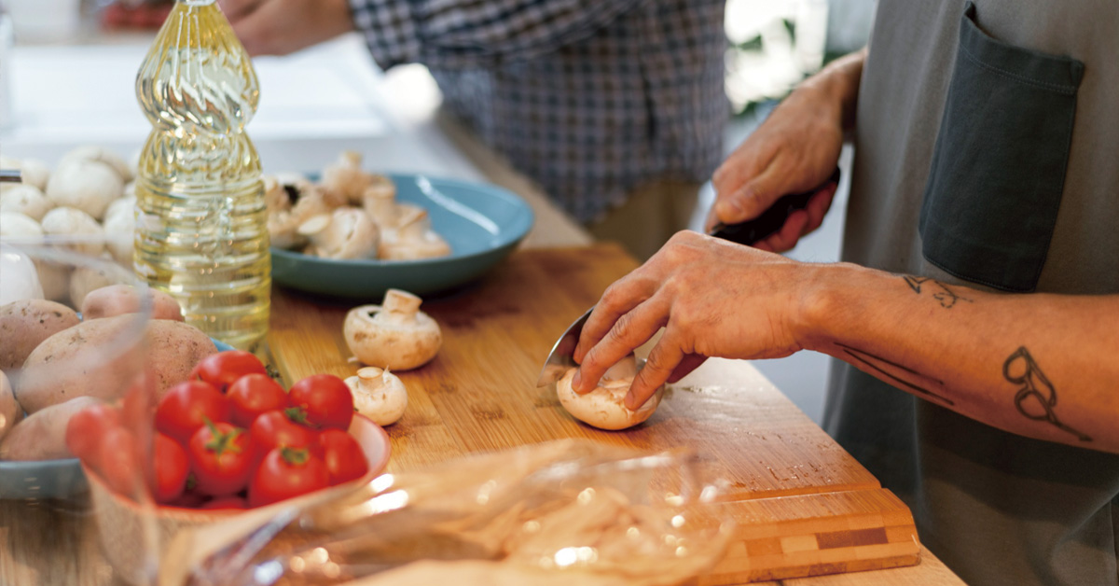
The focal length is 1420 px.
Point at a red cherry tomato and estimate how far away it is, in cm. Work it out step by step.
Location: (220, 458)
Edge pixels: (216, 424), (224, 495)
Span in pixels = √((224 − 216)² + (495 − 424)²) = 71 px
Actual span ≈ 3.8 cm
Distance = focal length × actual span / span in pixels = 1420 × 3.8 / 71 = 76.0 cm
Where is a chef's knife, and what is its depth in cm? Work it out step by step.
Location: (722, 232)
Edge pixels: (536, 380), (838, 169)
Span in pixels = √((838 − 536)² + (380 − 169)²) = 368 px
Actual span ≈ 28.2 cm
Distance = focal length × actual span / span in pixels = 1420 × 28.2 / 368 = 108.8 cm
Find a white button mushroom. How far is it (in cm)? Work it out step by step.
Location: (606, 397)
Edge pixels: (559, 399), (660, 397)
Span in pixels = √((660 − 559)² + (399 − 397)²) = 101 px
Actual span ≈ 6.5 cm
Distance = focal length × actual span / span in pixels = 1420 × 6.5 / 101 = 91.4 cm
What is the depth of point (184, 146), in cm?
95.7
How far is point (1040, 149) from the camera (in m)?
0.91
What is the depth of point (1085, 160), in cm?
90.3
